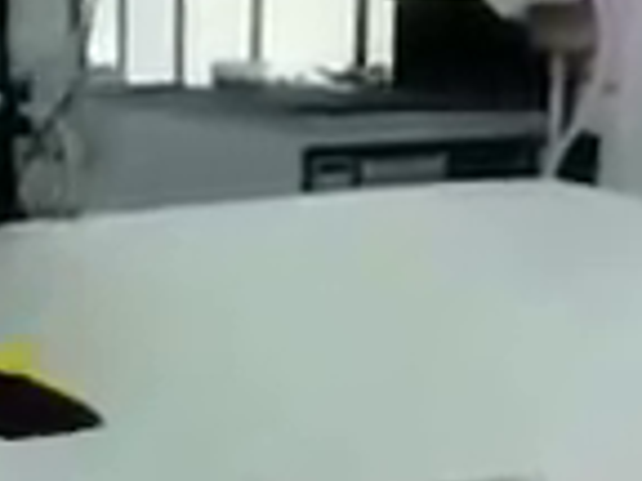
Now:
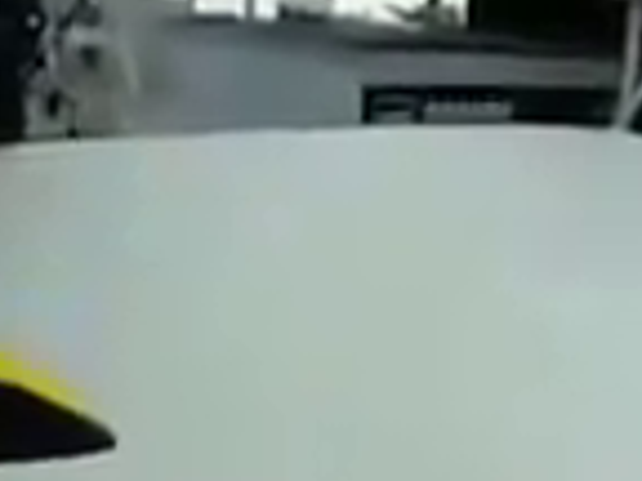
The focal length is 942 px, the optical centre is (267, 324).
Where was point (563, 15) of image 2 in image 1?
[486, 67]
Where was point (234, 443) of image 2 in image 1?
[288, 447]
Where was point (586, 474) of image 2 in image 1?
[554, 451]
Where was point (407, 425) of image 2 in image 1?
[415, 427]
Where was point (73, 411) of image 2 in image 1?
moved
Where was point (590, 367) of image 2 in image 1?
[547, 378]
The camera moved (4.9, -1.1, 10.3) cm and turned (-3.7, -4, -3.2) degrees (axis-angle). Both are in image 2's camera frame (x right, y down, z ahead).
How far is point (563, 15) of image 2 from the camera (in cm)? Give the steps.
Match in image 1: (486, 67)
Lens distortion: too large to triangulate
Depth ≈ 324.7 cm
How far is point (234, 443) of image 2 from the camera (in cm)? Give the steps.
Match in image 1: (288, 447)
Lens distortion: small
With the camera's turn undone = (288, 447) rotated by (3.7, 4, 3.2) degrees = (348, 389)
Parallax in x = 348 − 234 = 114 px
Pixels from centre = 348 − 267 = 81 px
Depth = (focal length × move right − pixels from centre × move ahead) / parallax = (942 × 4.9 − 81 × 10.3) / 114 = (4615.8 − 834.3) / 114 = 3781.5 / 114 = 33.2 cm
